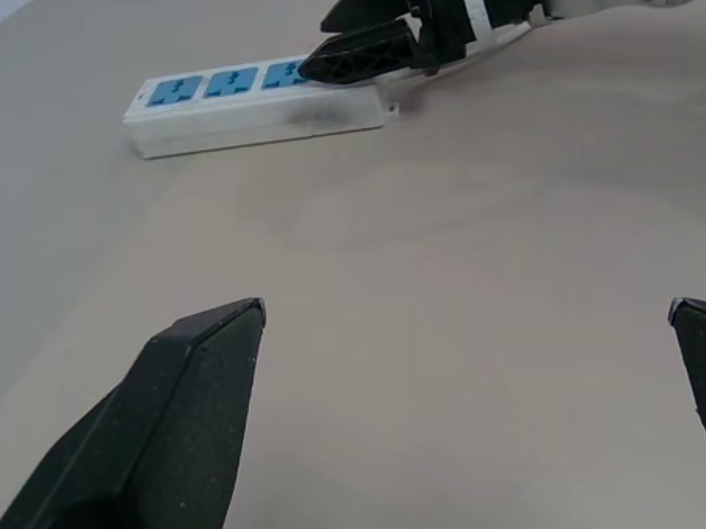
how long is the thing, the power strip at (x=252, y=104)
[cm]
17.3
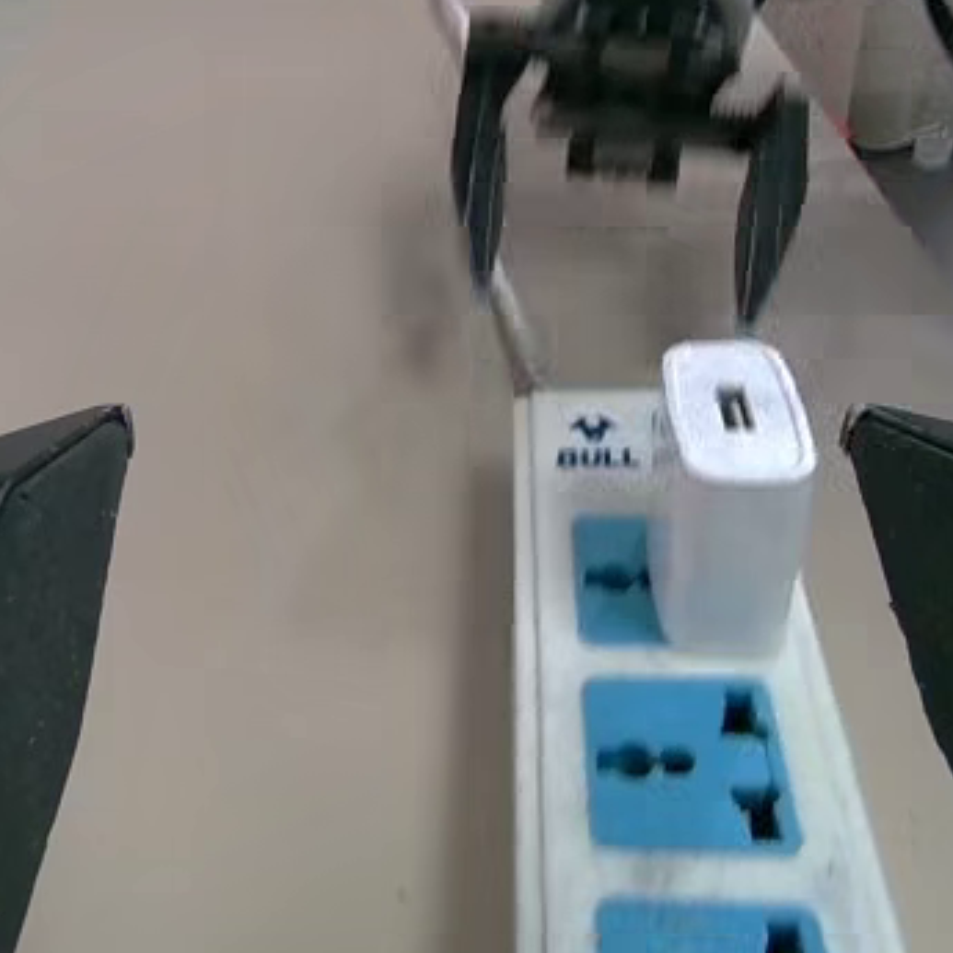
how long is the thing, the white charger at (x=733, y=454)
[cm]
6.1
